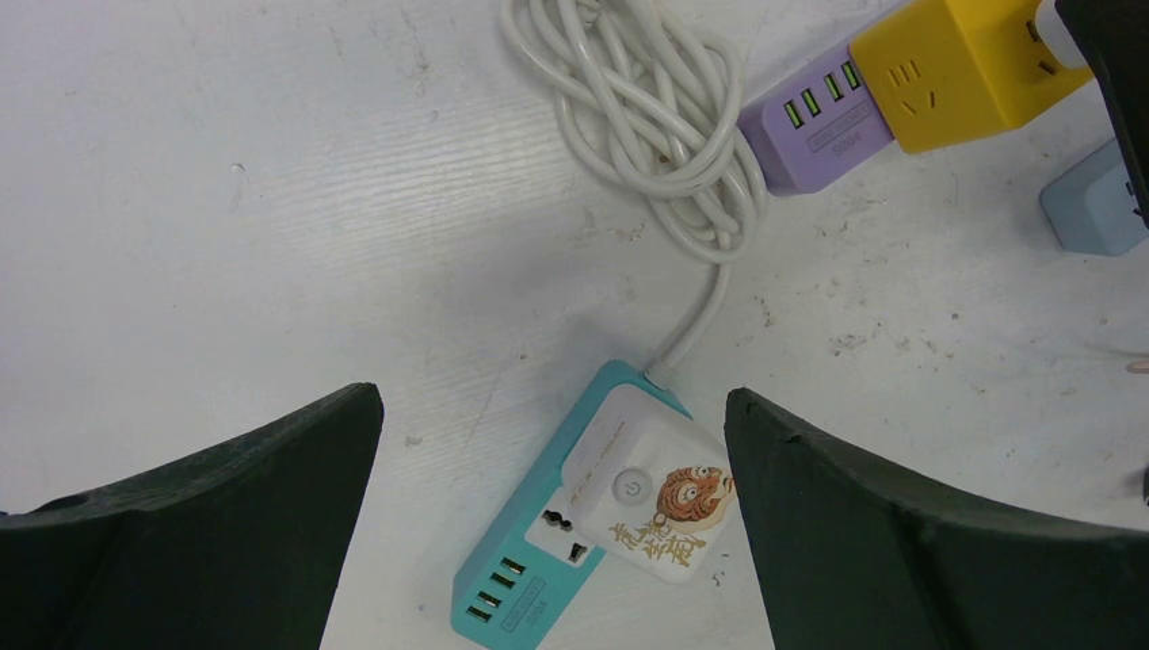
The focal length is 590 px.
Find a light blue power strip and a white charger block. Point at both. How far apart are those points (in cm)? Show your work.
Light blue power strip: pixel (1087, 199), depth ≈ 29.0 cm
White charger block: pixel (648, 481), depth ≈ 22.3 cm
Offset in the image plane ≈ 26.0 cm
Depth offset = 29.0 - 22.3 = 6.7 cm
Distance = sqrt(offset in the image plane^2 + depth offset^2) = sqrt(26.0^2 + 6.7^2) = 26.8 cm
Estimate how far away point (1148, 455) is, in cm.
35.7
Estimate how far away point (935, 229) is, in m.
0.313
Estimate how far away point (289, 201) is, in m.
0.274
